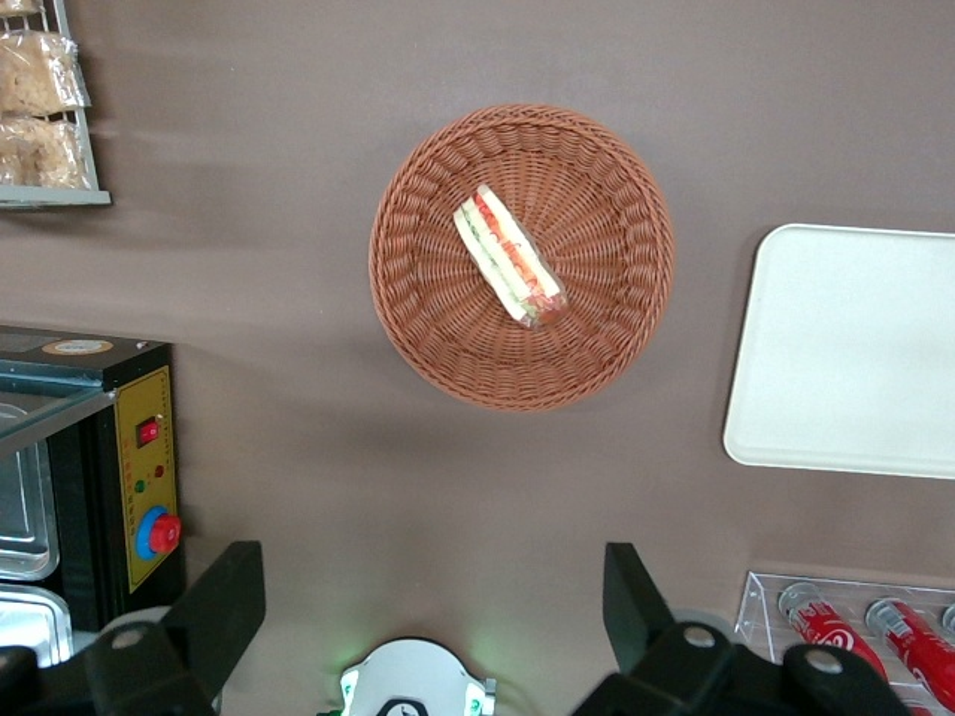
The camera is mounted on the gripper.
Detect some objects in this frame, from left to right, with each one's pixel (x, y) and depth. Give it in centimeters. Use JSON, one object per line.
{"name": "packaged bread", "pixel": [41, 75], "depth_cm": 55.4}
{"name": "packaged bread", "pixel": [51, 152], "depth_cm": 56.4}
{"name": "black and yellow oven", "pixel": [90, 524], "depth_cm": 56.0}
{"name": "packaged bread", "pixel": [503, 252], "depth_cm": 52.2}
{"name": "brown wicker basket", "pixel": [594, 211], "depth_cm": 57.8}
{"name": "clear plastic bin", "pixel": [760, 625], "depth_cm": 70.4}
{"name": "red soda can", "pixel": [803, 606], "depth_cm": 66.6}
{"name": "white tray", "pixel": [846, 363], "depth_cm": 62.2}
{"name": "red soda can", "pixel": [931, 660], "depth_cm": 60.2}

